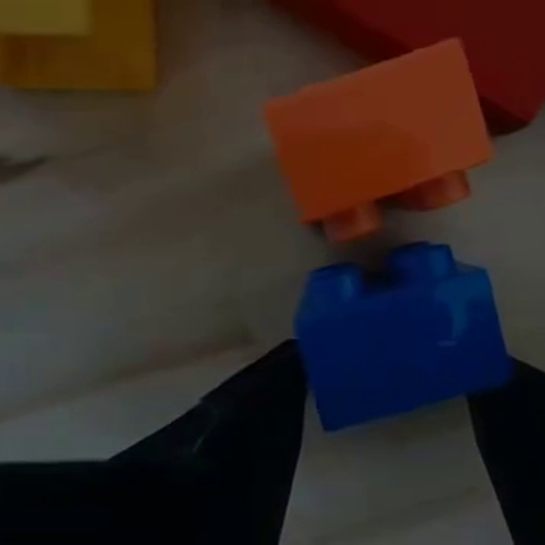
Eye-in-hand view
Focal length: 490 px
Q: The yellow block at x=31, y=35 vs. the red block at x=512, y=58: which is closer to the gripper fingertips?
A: red block
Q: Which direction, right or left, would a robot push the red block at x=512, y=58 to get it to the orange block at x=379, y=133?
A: left
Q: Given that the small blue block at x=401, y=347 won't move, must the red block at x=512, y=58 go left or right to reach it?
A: left
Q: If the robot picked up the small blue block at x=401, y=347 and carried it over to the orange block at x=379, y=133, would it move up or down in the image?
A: up
